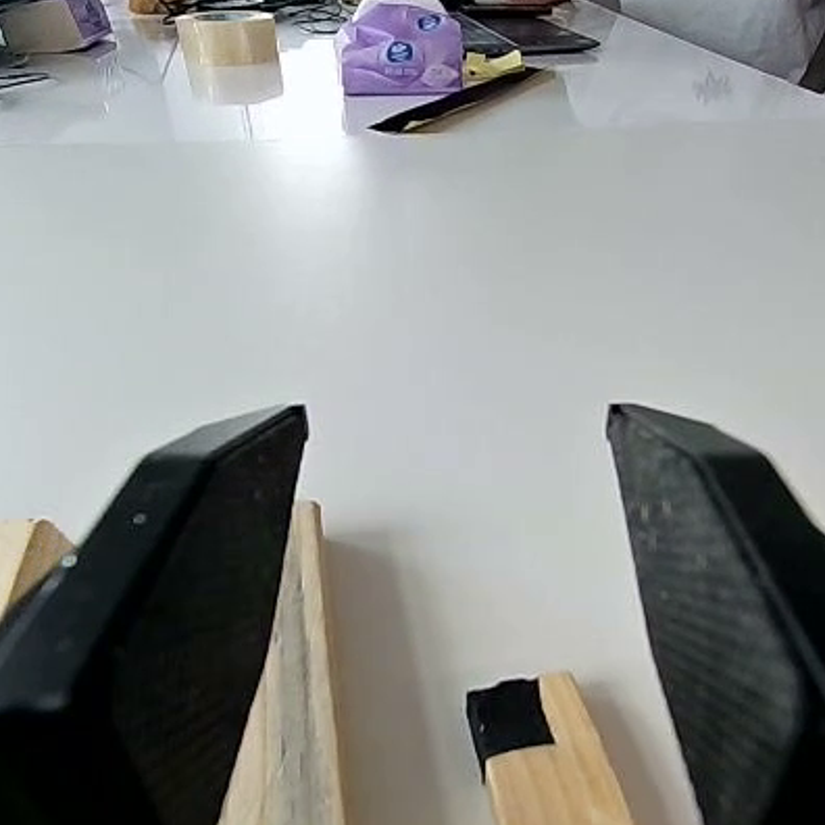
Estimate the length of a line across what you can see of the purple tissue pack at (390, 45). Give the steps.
Physical size: about 11.6 cm
Edge pixels: (336, 45), (463, 45)
Apparent size = 463 - 336 = 127 px
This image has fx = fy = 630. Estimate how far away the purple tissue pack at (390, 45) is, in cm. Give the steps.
Depth = focal length * physical size / apparent size = 630 * 11.6 / 127 = 57.5 cm
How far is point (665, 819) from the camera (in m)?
0.12
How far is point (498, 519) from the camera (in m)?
0.18
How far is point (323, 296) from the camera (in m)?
0.29
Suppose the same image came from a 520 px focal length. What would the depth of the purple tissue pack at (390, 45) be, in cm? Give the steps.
Depth = focal length * physical size / apparent size = 520 * 11.6 / 127 = 47.5 cm
